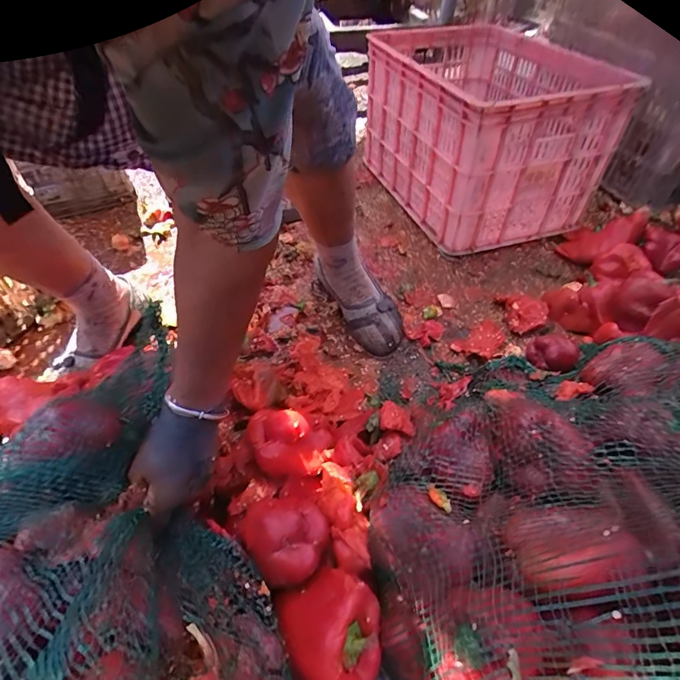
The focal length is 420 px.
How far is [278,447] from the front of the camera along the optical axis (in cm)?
46.0

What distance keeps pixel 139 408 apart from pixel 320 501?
0.707 feet

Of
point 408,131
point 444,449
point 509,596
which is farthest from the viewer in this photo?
point 408,131

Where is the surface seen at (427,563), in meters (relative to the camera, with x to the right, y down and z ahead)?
(0.075, 0.190, 0.355)

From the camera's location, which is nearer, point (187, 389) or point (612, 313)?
point (187, 389)

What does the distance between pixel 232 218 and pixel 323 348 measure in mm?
424

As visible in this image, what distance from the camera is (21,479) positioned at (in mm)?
371

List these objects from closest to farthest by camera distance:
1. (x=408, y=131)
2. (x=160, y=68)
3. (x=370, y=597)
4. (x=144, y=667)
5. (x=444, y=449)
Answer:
1. (x=160, y=68)
2. (x=144, y=667)
3. (x=370, y=597)
4. (x=444, y=449)
5. (x=408, y=131)

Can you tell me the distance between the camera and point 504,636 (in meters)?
0.28

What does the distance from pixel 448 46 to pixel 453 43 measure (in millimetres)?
13

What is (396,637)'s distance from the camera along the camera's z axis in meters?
0.36

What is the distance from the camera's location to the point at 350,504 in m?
0.41

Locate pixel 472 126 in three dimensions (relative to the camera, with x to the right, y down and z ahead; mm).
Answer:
(217, -351, 685)

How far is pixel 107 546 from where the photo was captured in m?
0.33

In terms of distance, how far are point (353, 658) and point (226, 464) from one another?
236 mm

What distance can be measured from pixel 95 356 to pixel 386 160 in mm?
782

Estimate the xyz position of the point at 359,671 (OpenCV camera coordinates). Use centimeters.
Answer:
(1.7, 27.8, 34.9)

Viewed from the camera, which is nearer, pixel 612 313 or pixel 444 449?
pixel 444 449

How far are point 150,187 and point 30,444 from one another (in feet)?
2.85

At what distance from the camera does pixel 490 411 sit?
0.43 m

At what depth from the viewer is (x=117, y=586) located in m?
0.30

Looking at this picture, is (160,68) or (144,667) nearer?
(160,68)

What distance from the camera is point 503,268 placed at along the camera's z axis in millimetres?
831
